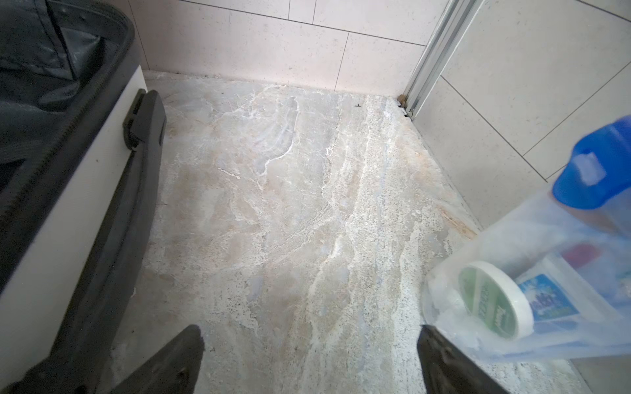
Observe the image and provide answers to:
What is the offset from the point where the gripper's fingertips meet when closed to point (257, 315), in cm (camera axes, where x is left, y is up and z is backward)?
(3.3, -2.1, -6.9)

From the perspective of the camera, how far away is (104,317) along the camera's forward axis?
0.290ft

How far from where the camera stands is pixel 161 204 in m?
0.20

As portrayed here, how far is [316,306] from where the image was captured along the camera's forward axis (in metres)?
0.17

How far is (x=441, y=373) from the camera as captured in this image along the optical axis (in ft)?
0.25

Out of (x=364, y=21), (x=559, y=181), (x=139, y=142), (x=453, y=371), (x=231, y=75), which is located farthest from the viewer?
(x=231, y=75)

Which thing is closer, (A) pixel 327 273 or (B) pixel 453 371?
(B) pixel 453 371

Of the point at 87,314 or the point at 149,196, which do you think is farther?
the point at 149,196

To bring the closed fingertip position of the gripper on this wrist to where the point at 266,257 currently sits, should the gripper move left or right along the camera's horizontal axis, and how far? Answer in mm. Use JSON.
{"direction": "left", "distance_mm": 31}

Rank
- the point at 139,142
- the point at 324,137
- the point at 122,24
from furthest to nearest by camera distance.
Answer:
1. the point at 324,137
2. the point at 122,24
3. the point at 139,142

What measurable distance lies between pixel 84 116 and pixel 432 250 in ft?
0.92

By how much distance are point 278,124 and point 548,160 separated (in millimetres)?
324

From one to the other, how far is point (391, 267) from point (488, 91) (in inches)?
11.60

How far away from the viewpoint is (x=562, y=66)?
24.1 centimetres

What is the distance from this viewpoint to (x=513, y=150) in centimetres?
28.6

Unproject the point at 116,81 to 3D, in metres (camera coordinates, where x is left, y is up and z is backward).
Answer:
(0.112, 0.074, -0.133)

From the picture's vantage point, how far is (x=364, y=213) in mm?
239

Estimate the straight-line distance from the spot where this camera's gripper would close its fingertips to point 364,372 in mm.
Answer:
93

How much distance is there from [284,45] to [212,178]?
0.26 m

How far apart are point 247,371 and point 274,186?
15.6cm

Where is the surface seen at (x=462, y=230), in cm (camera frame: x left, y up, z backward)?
(-18.0, -1.9, -25.0)

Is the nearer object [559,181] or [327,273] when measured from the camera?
[559,181]

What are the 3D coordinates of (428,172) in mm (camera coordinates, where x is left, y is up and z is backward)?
(-169, 51, -300)

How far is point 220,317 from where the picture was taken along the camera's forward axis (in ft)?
0.52

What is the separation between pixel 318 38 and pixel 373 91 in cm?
14.3

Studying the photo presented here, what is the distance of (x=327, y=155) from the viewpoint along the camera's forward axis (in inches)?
11.16

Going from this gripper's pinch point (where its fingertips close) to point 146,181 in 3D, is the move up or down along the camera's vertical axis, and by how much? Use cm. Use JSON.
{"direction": "up", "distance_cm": 6.7}
